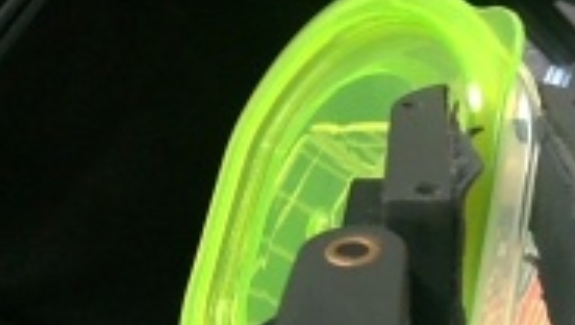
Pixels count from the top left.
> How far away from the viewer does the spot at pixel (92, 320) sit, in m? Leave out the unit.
1.3
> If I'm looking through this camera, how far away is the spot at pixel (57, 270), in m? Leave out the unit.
1.2
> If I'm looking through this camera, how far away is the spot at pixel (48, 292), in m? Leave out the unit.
1.2
